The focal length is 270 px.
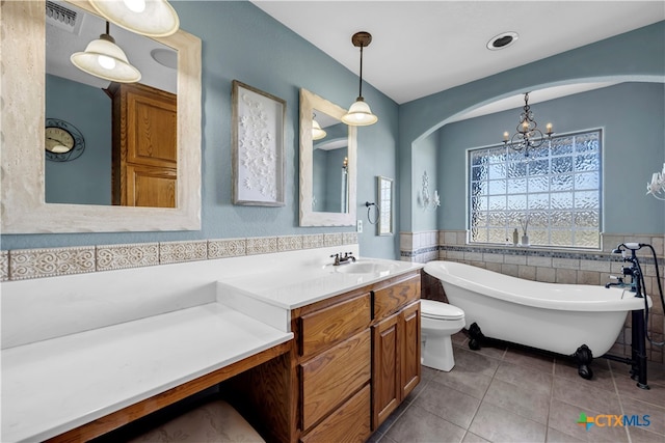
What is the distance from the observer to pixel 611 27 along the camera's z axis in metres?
1.83

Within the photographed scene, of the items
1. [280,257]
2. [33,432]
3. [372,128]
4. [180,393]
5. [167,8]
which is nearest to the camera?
[33,432]

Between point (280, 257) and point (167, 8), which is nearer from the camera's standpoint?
point (167, 8)

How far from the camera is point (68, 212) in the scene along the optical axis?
40.4 inches

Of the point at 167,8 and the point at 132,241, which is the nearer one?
the point at 167,8

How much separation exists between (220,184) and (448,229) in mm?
3153

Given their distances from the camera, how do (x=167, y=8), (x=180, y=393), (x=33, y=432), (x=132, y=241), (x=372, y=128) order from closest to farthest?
(x=33, y=432) < (x=180, y=393) < (x=167, y=8) < (x=132, y=241) < (x=372, y=128)

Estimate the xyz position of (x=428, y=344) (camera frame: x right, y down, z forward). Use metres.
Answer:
(0.83, 1.07, 2.34)

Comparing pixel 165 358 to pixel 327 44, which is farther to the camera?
pixel 327 44

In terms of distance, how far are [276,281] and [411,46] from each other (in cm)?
197

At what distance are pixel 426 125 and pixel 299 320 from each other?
254 cm

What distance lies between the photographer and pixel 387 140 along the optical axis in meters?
2.86

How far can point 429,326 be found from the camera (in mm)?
2195

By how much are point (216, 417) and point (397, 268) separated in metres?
1.24

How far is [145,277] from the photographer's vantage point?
1.19 metres

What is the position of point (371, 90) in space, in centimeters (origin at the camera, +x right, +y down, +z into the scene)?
(38, -127, 263)

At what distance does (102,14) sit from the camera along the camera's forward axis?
94 cm

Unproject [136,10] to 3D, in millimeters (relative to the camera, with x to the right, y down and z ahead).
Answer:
(-704, -758, 972)

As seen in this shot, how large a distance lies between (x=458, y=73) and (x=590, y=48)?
890 millimetres

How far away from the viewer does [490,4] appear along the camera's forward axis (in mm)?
1656

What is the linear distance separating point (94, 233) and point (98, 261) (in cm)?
11

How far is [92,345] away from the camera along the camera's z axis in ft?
3.05

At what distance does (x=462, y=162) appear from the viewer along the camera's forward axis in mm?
3633
